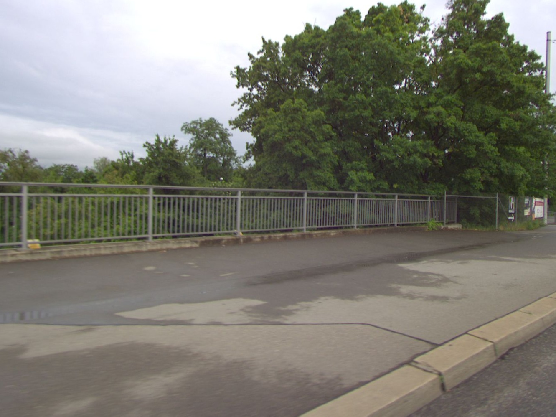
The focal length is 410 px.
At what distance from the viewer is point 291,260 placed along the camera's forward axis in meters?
7.95

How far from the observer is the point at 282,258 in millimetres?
8296

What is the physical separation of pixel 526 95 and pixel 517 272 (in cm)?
1321

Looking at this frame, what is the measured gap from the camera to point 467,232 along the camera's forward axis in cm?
1533

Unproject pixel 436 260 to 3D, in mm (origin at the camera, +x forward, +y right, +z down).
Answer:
(8492, 3213, 1019)

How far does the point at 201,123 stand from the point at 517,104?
58.9 metres

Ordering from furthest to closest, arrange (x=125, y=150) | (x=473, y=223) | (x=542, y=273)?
(x=125, y=150) → (x=473, y=223) → (x=542, y=273)

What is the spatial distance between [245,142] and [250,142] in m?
0.29

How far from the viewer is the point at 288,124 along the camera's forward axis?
16.0 metres

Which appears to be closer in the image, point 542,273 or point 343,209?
point 542,273

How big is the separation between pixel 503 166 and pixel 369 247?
31.5 ft

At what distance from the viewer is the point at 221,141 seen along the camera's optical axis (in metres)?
72.6

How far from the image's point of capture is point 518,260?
335 inches

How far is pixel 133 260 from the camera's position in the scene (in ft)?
24.5

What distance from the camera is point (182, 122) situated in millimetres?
72583

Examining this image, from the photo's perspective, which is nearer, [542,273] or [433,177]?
[542,273]

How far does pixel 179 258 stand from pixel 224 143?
6343cm

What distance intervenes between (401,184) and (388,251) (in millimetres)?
8196

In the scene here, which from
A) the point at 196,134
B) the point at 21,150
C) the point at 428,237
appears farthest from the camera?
the point at 196,134

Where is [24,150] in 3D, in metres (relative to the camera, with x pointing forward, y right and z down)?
(49.12, -30.45, -6.71)

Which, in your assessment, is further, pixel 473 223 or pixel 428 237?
pixel 473 223

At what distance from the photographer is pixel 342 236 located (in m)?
12.2

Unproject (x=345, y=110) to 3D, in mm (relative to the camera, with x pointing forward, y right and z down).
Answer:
(17174, 2815, -3921)
